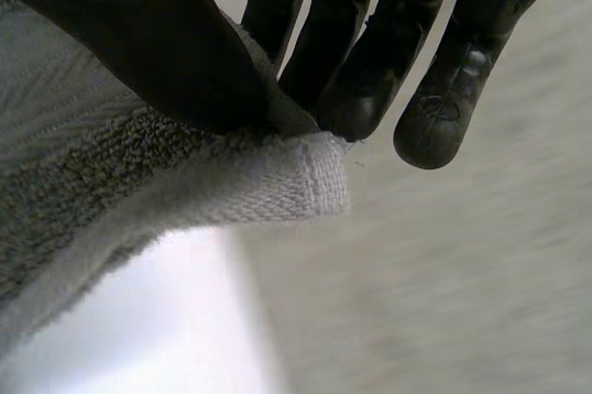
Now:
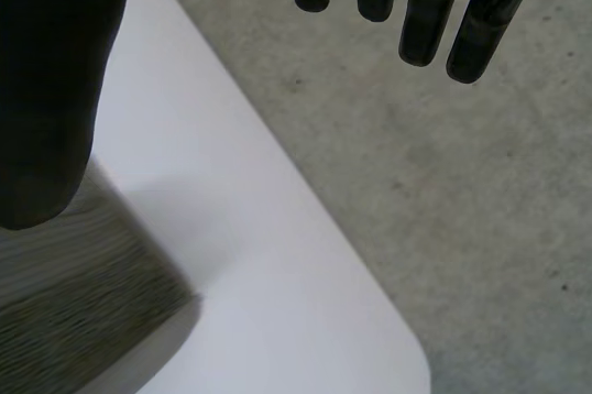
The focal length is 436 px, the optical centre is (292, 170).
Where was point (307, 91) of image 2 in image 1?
[285, 244]
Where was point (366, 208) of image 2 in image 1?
[314, 390]
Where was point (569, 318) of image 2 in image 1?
out of view
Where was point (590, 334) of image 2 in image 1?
out of view
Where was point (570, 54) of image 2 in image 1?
[564, 290]
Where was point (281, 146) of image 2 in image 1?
[243, 293]
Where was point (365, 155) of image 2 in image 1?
[327, 331]
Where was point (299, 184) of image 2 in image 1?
[249, 341]
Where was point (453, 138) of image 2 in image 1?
[424, 342]
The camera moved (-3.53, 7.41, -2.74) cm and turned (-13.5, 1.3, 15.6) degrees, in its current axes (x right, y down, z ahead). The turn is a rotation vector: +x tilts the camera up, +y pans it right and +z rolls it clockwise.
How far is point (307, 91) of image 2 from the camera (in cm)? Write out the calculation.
In image 1: (285, 244)
Lens distortion: small
Corrected for the turn = (285, 244) rotated by (13.5, -1.3, -15.6) degrees = (281, 142)
Disparity in y = 142 − 91 = 51 px
Pixels from centre = 142 − 170 = -28 px
Depth = (focal length × move down − pixels from centre × move ahead) / disparity = (436 × 7.41 − (-28) × (-2.74)) / 51 = (3230.76 − 76.72) / 51 = 3154.04 / 51 = 61.8 cm
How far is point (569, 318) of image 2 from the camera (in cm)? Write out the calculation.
In image 1: out of view, so can't triangulate
Estimated depth ≈ 56.6 cm
